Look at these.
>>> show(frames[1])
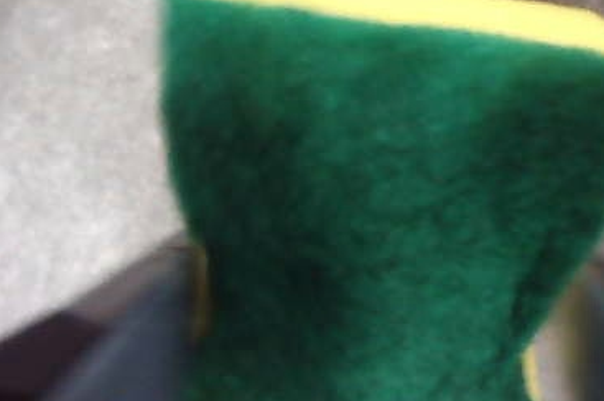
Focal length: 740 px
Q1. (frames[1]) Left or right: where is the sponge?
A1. right

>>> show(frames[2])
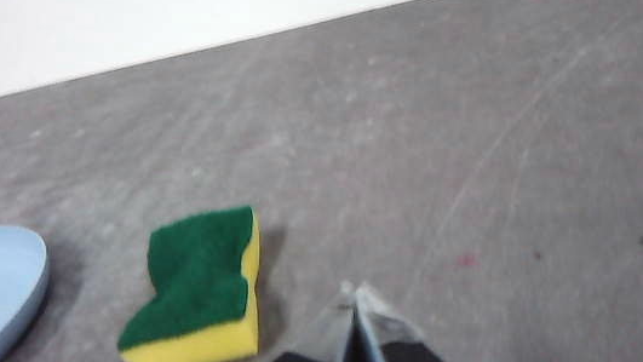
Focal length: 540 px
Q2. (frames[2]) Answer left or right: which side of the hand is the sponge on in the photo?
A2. left

